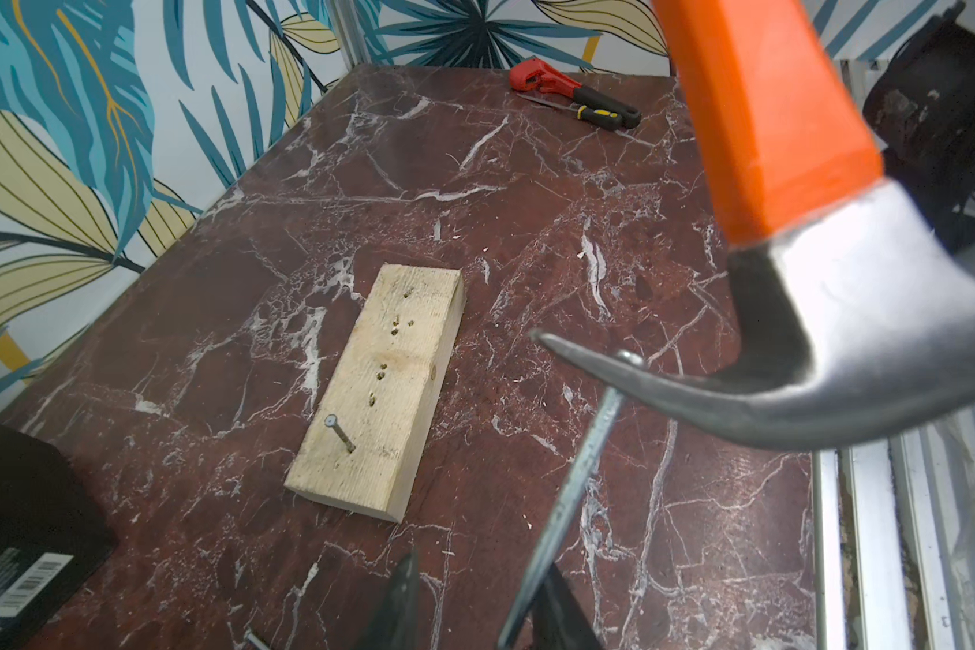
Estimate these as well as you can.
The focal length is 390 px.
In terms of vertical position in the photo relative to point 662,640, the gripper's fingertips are further up.
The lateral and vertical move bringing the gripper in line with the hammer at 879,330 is 7 centimeters to the right and 6 centimeters up.
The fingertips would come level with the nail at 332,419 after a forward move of 14 centimeters.
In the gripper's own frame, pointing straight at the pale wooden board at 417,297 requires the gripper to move down.
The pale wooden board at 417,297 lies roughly 27 centimeters from the fingertips.
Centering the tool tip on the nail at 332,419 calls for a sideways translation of 9 centimeters to the left.
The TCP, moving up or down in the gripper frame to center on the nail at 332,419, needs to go 6 centimeters down.
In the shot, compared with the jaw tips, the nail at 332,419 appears higher.
